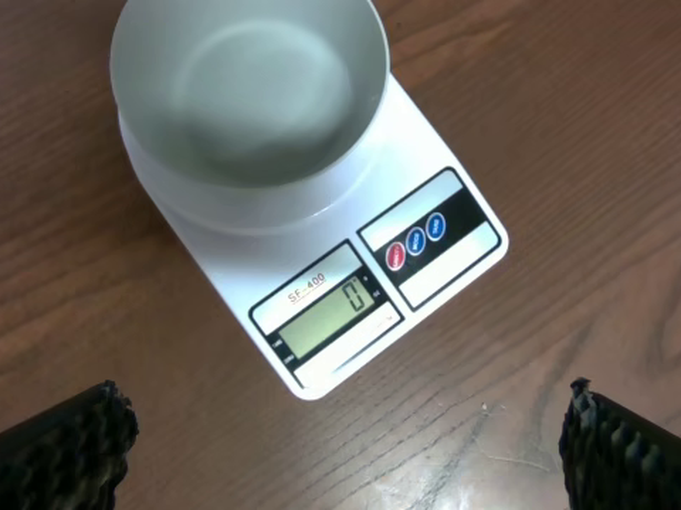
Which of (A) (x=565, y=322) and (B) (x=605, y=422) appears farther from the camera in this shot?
(A) (x=565, y=322)

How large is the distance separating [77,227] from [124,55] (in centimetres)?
11.4

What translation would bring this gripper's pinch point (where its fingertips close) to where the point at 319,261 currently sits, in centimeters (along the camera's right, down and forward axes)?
(-1.2, -3.0, 15.5)

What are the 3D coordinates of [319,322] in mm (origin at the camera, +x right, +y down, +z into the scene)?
(-11, 36, 249)

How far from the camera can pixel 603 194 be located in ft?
0.943

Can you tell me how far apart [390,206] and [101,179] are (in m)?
0.170

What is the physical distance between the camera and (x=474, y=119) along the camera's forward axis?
0.290m

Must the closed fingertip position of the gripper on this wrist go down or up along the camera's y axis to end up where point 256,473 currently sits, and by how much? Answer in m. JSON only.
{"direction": "down", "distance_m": 0.087}

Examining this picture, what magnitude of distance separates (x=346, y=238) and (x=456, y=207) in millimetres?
65

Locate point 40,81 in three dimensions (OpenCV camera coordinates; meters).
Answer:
(-0.180, -0.104, 0.279)

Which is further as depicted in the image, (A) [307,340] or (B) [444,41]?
(B) [444,41]

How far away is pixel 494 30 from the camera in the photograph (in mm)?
299

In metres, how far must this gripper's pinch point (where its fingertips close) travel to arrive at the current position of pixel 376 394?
0.175

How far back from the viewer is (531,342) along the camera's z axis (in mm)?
272

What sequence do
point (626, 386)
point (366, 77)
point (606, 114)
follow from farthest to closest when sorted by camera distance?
point (606, 114)
point (626, 386)
point (366, 77)

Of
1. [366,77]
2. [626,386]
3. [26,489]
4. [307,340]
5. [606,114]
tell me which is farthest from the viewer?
[606,114]

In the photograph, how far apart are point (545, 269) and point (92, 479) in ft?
0.852

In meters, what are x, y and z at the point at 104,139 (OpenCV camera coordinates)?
(-0.140, -0.069, 0.276)

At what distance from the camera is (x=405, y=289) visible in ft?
0.839

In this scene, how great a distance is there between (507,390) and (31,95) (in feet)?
1.088

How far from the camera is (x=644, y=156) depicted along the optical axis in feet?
0.960

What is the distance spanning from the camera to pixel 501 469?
0.261m

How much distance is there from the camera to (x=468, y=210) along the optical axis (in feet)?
0.857

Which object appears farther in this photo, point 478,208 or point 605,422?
point 478,208

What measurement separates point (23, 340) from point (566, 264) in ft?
1.045

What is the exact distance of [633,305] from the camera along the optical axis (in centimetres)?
27.8

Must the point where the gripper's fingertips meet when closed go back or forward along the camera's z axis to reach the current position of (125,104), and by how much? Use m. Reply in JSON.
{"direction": "forward", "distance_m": 0.100}
